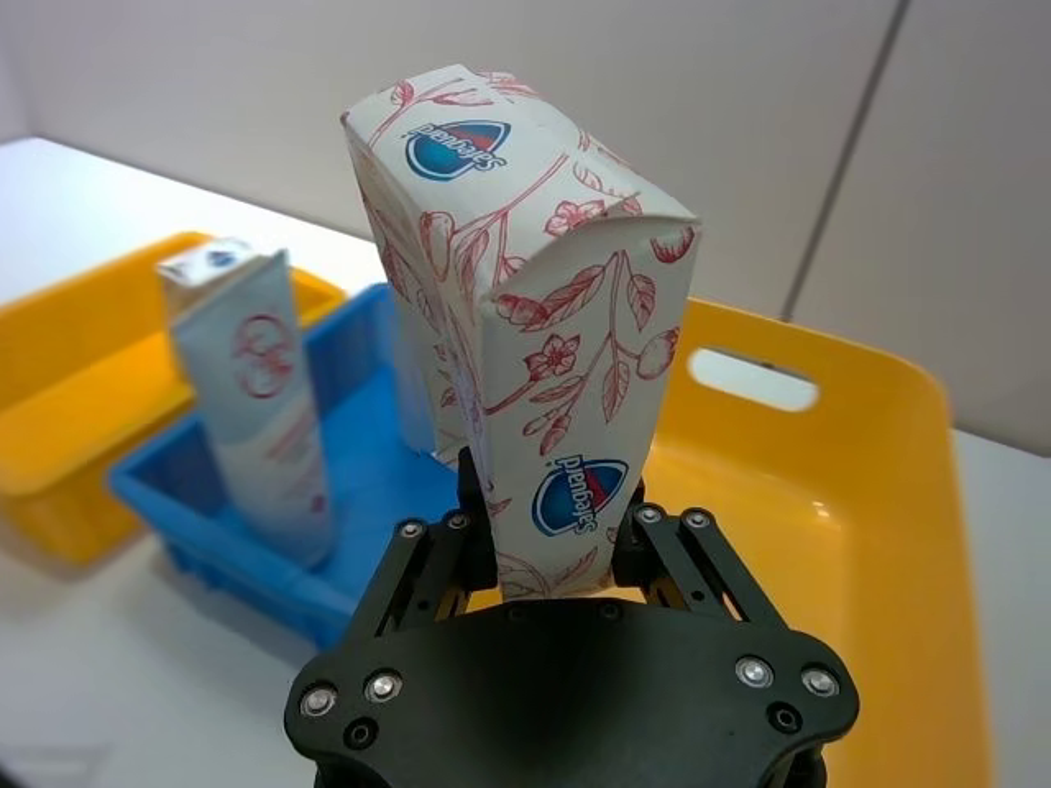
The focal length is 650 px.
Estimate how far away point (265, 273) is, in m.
0.28
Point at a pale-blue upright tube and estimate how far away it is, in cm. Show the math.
Location: (265, 412)
Edge pixels: (202, 415), (315, 393)
Span in the image = sqrt((315 - 202)^2 + (415 - 393)^2) = 115 px
Real span ≈ 5.6 cm
Distance = focal length * real span / span in the image = 650 * 5.6 / 115 = 31.7 cm
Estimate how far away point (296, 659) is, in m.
0.32
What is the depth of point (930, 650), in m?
0.23
